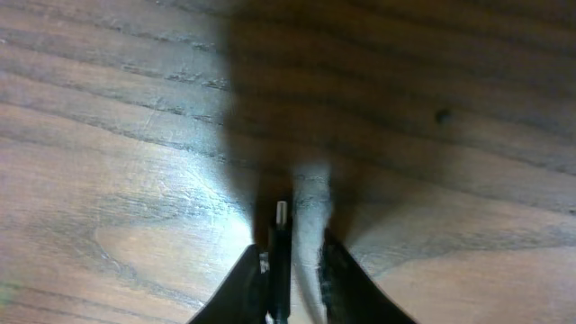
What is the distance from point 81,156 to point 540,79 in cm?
12.0

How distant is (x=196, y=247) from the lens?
0.330 feet

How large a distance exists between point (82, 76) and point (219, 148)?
0.126ft

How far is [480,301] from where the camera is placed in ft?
0.341

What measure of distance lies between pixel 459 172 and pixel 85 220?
0.386 ft

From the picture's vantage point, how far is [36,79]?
74 mm

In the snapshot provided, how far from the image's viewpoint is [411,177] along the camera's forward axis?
0.264ft

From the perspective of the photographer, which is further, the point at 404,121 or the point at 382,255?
the point at 382,255

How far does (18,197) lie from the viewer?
9.5cm

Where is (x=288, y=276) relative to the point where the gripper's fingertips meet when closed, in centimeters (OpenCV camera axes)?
(0.1, 0.2, -0.1)

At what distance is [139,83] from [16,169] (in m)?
0.054

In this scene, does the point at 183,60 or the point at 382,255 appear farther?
the point at 382,255

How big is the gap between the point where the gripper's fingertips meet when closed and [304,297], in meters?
0.024

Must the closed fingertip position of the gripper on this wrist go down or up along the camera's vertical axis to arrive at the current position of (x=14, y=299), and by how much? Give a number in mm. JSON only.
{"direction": "down", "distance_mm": 25}

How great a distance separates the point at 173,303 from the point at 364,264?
0.259 feet

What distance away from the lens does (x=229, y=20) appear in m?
0.064

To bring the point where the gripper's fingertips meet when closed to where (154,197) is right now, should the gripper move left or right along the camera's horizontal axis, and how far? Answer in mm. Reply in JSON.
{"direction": "left", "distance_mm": 41}

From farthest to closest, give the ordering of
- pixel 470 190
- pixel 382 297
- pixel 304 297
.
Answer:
pixel 304 297 > pixel 470 190 > pixel 382 297

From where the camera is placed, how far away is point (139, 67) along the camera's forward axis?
71 mm

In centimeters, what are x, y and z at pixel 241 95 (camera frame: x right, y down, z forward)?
(-1.1, -1.6, 7.2)

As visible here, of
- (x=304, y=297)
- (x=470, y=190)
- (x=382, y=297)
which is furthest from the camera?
(x=304, y=297)

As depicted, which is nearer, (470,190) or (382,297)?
(382,297)

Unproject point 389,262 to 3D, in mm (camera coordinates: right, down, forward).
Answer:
(35, 34, 97)

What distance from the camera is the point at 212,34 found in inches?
2.58

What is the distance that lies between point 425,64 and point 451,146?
2.3 centimetres

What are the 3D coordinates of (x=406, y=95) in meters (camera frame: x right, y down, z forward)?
(0.029, -0.015, 0.069)

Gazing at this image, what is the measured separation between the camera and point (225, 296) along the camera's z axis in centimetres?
6.4
